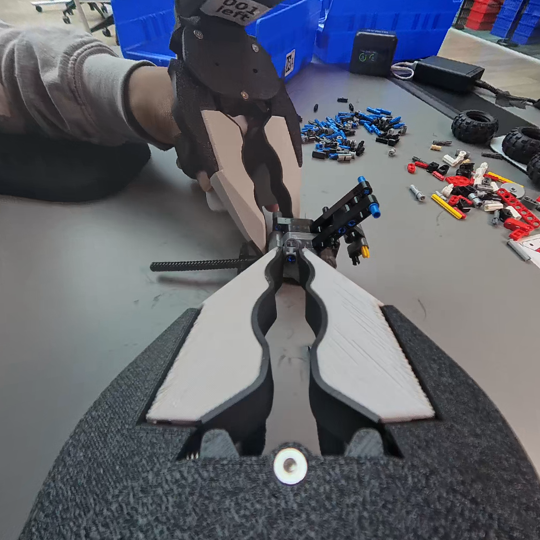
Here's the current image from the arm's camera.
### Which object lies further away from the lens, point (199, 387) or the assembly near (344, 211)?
The assembly near (344, 211).

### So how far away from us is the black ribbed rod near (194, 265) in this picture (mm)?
227 mm.

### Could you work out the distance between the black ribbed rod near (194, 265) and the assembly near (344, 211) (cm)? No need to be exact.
12 cm.

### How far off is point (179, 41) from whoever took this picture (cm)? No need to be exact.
20 cm.

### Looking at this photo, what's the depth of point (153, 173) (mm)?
330 mm.

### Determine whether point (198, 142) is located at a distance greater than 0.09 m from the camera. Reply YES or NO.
YES.

